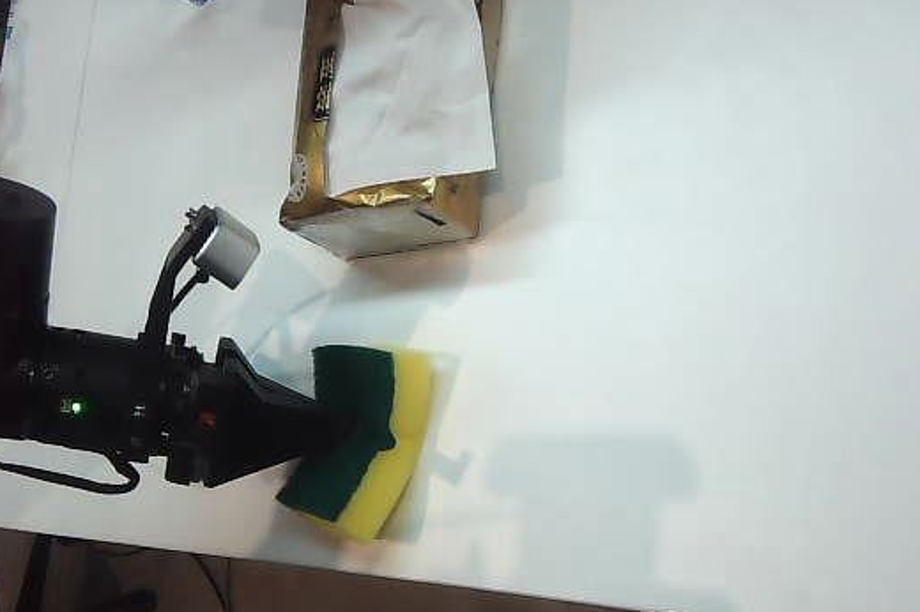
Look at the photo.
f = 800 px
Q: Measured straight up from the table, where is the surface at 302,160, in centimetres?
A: Its height is 6.5 centimetres.
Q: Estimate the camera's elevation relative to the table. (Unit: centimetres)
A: It's 31.9 centimetres up.
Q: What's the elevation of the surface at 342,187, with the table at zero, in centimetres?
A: It's 6.1 centimetres up.
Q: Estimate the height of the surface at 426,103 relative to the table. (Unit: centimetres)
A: It's 5.2 centimetres up.
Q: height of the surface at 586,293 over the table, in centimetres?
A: It's 0.0 centimetres up.
